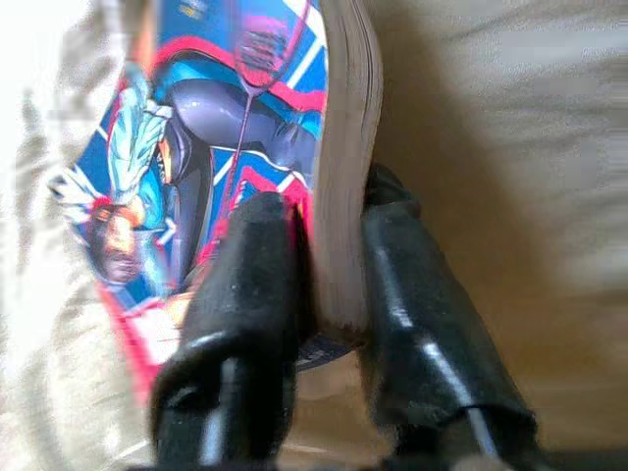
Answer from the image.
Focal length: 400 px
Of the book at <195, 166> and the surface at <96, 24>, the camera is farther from the surface at <96, 24>.
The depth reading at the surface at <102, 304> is 0.231 m.
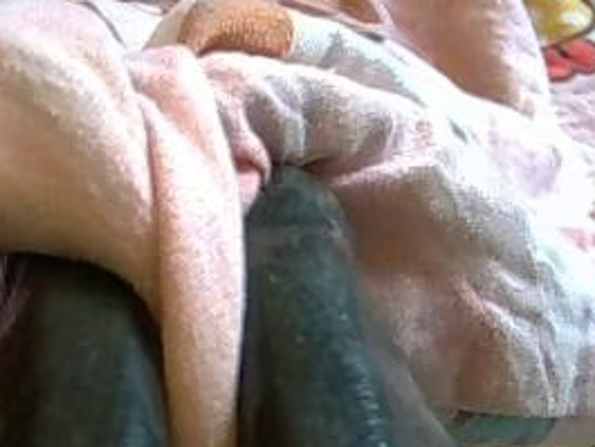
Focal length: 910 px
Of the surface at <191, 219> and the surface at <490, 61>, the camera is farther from the surface at <490, 61>.
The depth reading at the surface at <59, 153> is 0.065 m.
